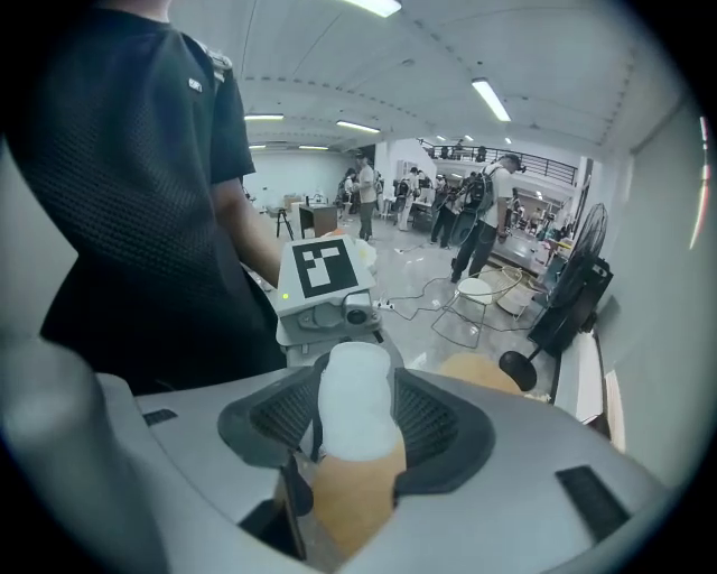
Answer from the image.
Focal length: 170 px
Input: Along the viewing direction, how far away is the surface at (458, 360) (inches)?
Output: About 30.1 in.
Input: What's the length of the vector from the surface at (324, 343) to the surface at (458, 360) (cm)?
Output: About 90.6 cm.
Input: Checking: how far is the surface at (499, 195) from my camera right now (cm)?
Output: About 129.3 cm.
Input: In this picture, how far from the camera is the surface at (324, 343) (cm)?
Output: About 15.2 cm.
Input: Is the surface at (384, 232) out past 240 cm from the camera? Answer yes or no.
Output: Yes.
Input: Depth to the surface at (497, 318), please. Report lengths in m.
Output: About 1.640 m.
